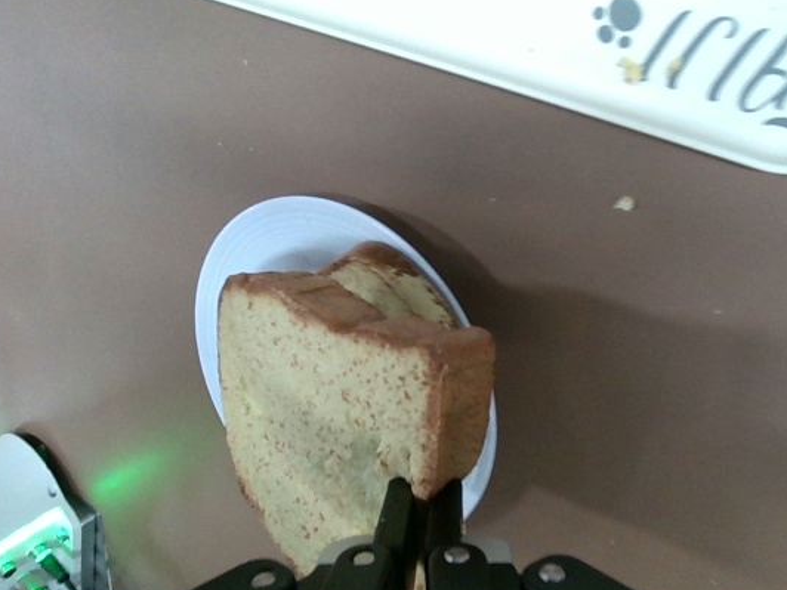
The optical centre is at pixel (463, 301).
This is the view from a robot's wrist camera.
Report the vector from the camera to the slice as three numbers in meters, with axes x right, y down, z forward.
(-0.034, 0.031, 0.172)

